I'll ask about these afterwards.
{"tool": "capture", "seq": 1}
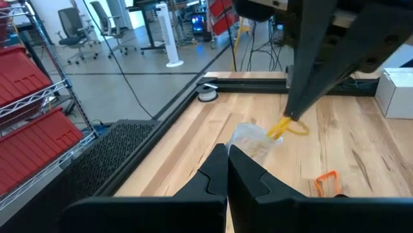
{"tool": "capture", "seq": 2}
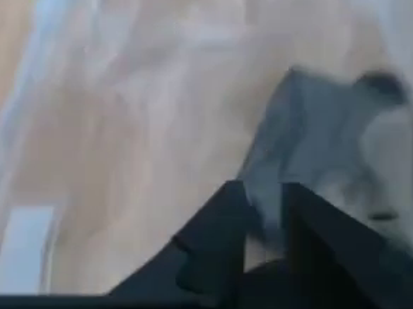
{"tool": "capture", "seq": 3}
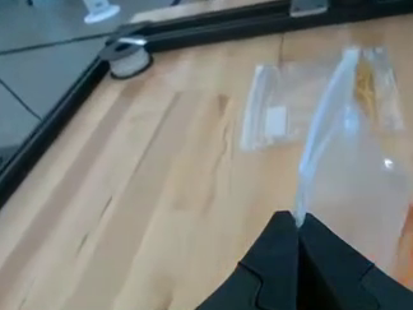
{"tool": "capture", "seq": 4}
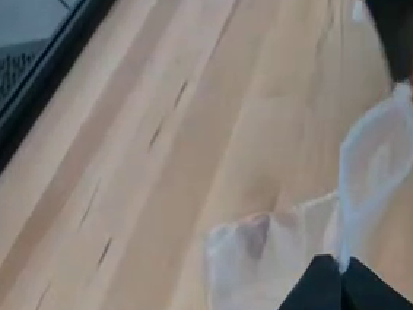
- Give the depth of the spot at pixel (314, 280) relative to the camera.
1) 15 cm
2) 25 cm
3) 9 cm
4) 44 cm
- 3
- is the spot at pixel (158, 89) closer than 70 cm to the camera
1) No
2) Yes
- 2
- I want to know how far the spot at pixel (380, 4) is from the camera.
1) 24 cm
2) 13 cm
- 1
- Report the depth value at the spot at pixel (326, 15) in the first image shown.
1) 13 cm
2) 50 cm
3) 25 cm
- 1
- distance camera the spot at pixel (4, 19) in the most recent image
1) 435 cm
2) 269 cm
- 2
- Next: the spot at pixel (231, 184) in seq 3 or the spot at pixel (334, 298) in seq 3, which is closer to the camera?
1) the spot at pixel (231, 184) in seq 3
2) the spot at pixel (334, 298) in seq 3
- 2
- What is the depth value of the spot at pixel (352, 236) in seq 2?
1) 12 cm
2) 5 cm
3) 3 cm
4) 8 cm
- 4
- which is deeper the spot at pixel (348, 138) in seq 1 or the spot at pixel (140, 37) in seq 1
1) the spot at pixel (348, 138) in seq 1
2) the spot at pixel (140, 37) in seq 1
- 2
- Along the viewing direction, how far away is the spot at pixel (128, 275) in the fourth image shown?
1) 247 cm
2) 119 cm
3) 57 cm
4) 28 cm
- 4
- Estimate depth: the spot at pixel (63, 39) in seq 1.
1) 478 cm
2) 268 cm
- 1
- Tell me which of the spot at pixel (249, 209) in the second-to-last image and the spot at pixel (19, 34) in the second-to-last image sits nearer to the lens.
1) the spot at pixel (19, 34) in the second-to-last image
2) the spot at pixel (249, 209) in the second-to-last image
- 2
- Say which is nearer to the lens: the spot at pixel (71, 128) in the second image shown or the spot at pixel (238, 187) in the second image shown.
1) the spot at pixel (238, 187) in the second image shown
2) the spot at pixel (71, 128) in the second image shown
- 1
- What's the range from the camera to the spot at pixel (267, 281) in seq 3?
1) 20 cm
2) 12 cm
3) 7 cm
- 3
